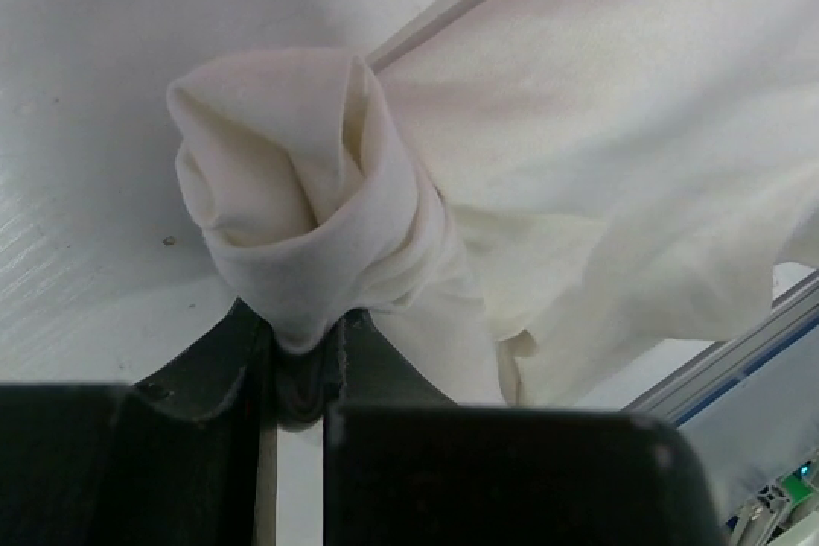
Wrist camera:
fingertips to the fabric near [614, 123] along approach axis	4 centimetres.
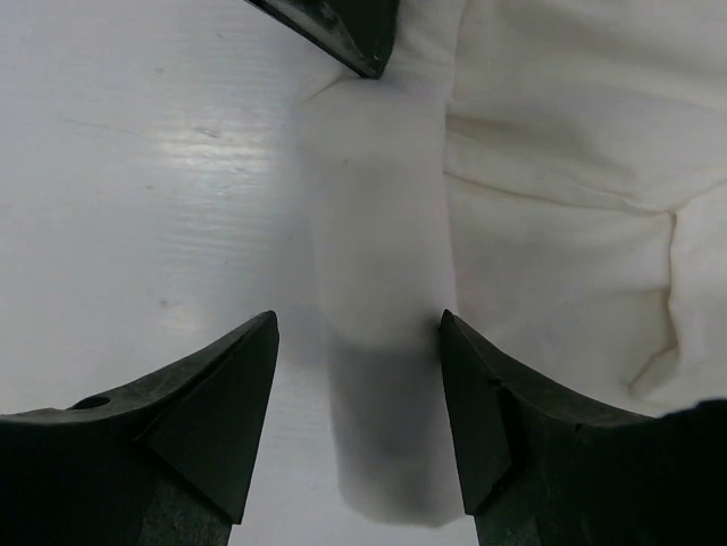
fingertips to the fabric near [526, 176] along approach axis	6 centimetres.
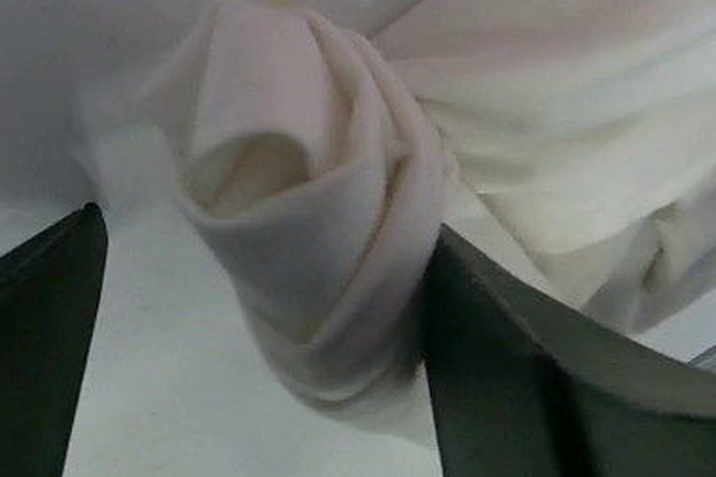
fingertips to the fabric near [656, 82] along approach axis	3 centimetres.
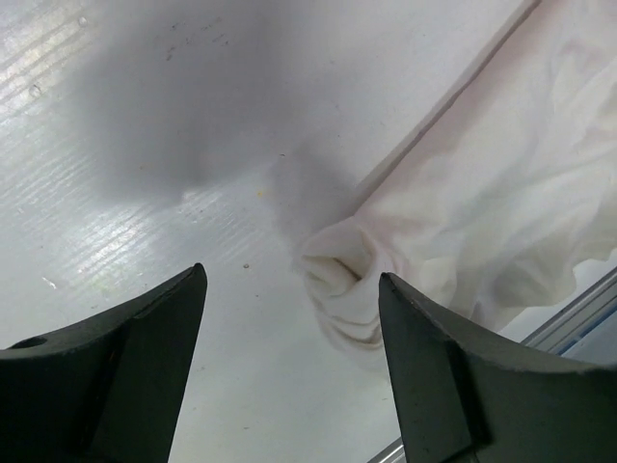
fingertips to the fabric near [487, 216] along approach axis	9 centimetres.
